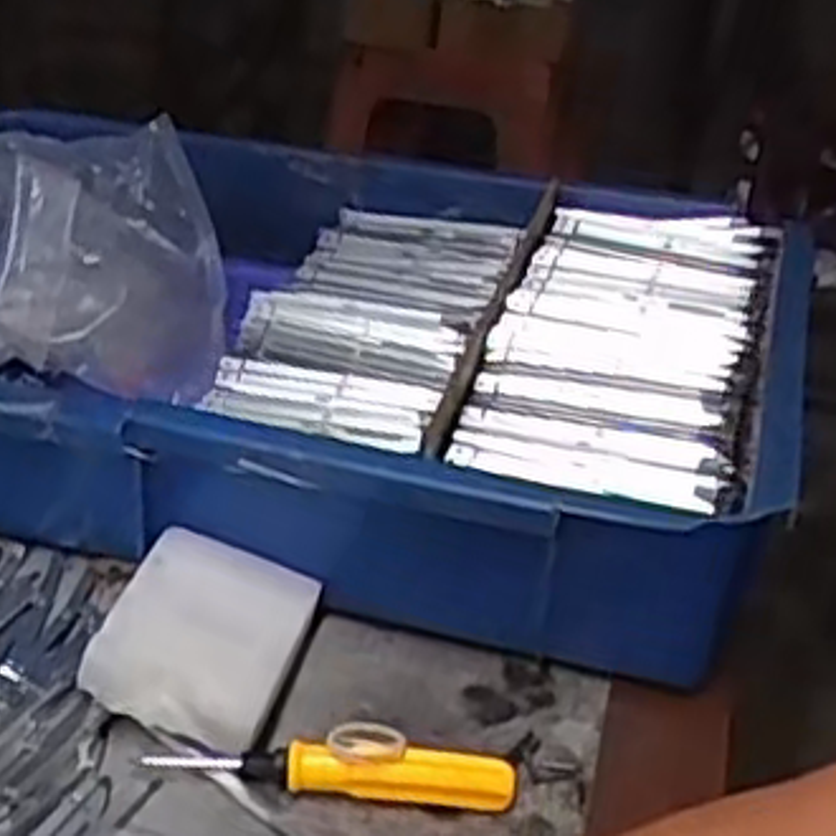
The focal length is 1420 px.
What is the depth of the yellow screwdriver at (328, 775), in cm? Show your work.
Edge pixels: (143, 758), (515, 793)
Actual span across the view ≈ 11.7 cm
Span in the image = √((515 - 143)² + (793 - 758)²) = 374 px
Distance from the camera = focal length × actual span / span in the image = 1420 × 11.7 / 374 = 44.4 cm
